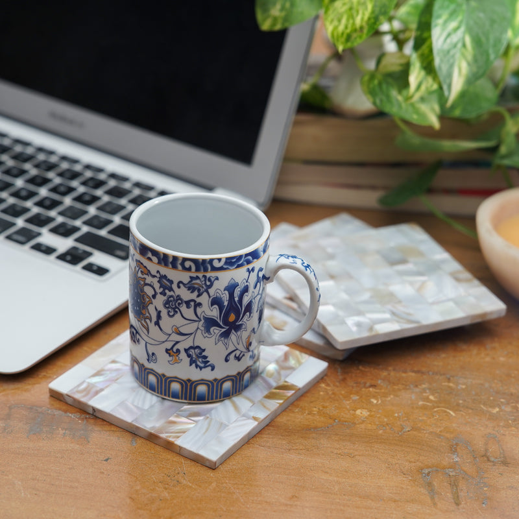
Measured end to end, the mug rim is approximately seven centimetres.
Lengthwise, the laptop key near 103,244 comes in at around four centimetres.
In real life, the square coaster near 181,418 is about fifteen centimetres long.
